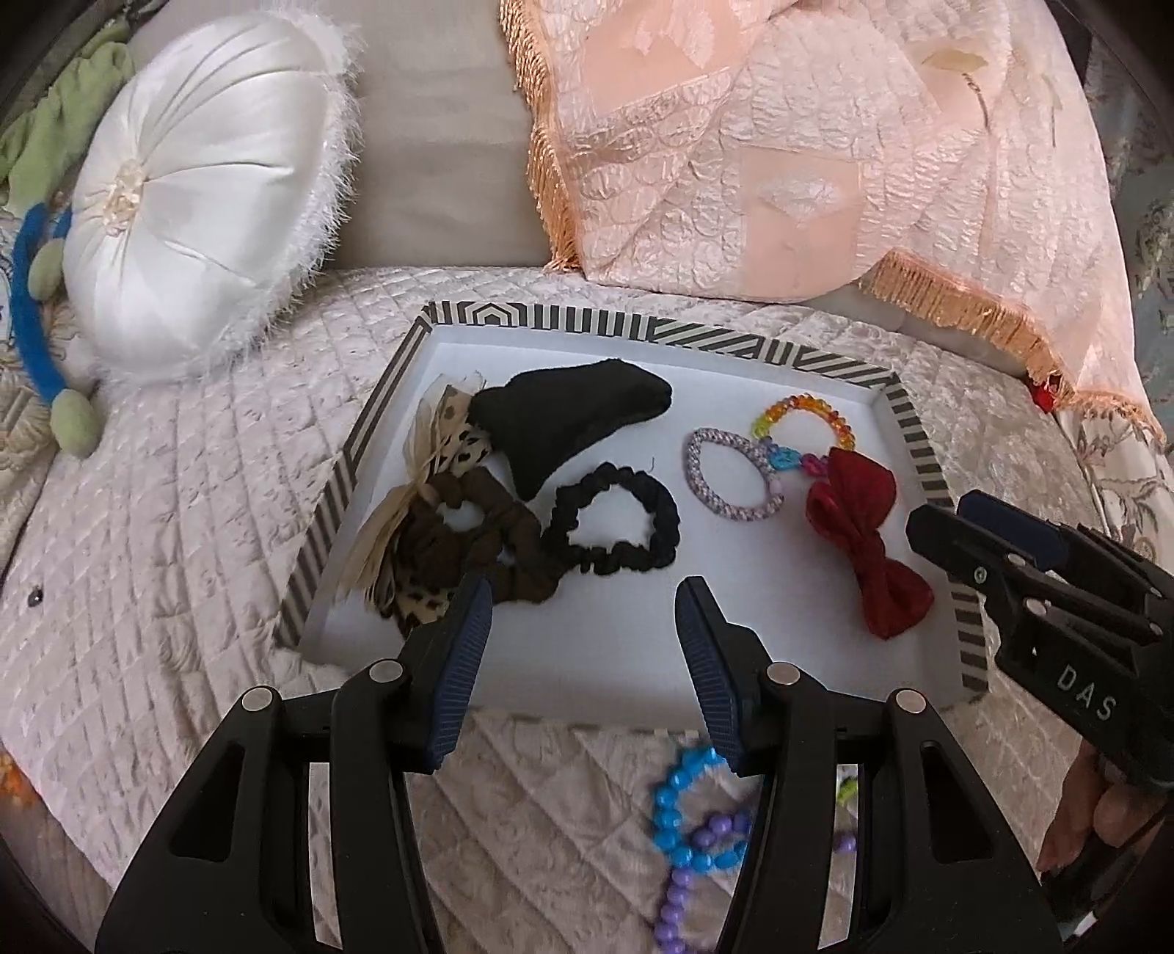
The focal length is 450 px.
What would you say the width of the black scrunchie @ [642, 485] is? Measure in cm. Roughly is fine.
My estimate is 6 centimetres.
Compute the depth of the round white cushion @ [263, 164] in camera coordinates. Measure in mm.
I'd say 192 millimetres.
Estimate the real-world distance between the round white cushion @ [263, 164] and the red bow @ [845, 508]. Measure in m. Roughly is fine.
Around 0.41 metres.
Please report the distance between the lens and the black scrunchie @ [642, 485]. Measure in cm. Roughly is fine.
Close to 21 centimetres.
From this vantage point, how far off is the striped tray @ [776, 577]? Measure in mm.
I'd estimate 194 millimetres.
